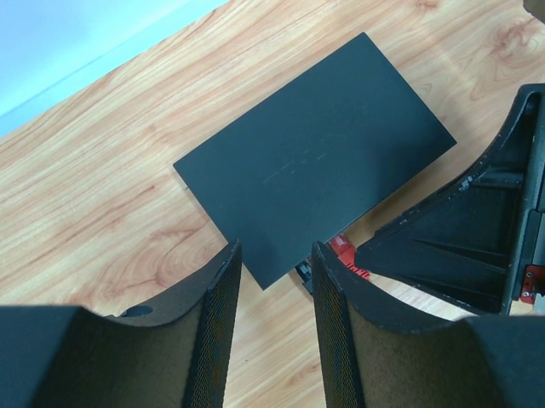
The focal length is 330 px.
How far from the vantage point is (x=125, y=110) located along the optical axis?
0.24 meters

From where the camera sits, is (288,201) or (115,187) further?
(115,187)

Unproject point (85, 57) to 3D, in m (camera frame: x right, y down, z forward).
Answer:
(-0.152, -0.118, 0.260)

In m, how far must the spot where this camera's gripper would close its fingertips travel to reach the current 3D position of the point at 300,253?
0.06

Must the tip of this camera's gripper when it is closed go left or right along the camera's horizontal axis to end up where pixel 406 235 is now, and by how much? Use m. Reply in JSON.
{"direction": "right", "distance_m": 0.069}

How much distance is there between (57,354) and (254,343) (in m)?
0.21

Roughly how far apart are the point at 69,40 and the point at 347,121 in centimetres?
22.1

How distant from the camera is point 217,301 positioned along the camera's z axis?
90 mm

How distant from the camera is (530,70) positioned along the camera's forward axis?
248mm

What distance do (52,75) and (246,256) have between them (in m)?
0.21

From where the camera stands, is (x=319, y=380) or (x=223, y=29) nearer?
(x=319, y=380)

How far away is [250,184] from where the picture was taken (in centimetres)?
21.1

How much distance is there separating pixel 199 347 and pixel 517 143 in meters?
0.14

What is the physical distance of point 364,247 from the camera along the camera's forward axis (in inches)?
7.50

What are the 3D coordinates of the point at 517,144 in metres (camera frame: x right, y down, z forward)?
(0.097, -0.025, 0.133)

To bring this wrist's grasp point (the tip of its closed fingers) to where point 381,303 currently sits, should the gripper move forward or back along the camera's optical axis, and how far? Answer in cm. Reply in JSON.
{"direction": "back", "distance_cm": 6.8}

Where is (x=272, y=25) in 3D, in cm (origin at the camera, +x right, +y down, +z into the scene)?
(-0.4, -14.0, 25.4)

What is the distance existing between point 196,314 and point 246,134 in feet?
0.52

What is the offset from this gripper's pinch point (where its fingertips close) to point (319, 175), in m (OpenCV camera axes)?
(0.028, -0.040, 0.062)

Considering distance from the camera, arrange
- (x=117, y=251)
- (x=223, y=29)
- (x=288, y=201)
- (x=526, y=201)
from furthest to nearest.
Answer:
1. (x=223, y=29)
2. (x=117, y=251)
3. (x=288, y=201)
4. (x=526, y=201)

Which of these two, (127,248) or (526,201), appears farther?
(127,248)

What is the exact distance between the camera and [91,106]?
0.24 meters

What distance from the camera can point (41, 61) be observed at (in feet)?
0.82

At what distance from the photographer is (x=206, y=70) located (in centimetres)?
24.9

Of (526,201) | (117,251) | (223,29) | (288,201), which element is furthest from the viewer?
(223,29)

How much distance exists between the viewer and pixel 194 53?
0.25 metres

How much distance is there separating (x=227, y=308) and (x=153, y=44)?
23.1 centimetres
